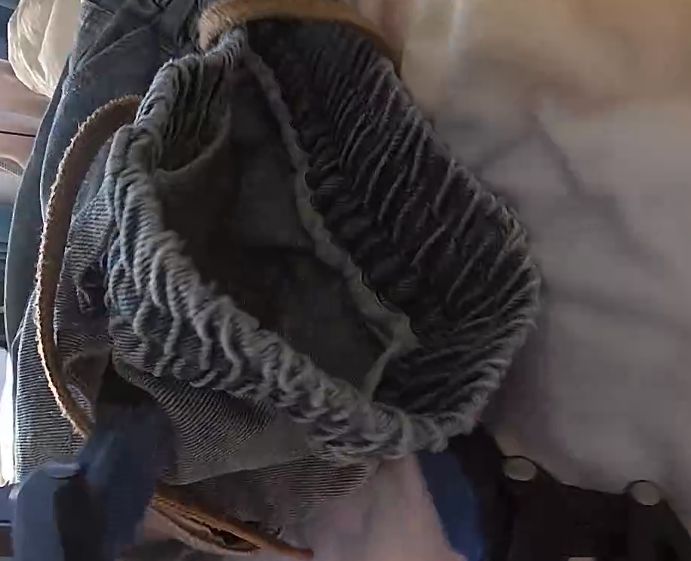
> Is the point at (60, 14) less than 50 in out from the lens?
yep
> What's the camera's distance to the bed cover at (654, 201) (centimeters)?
8.2 cm, roughly.
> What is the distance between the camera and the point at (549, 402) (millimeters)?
It's about 98 mm away.
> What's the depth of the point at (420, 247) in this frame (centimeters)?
That's 10.4 cm.
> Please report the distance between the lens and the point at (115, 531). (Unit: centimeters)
Approximately 6.6 cm.
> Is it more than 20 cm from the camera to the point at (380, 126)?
nope
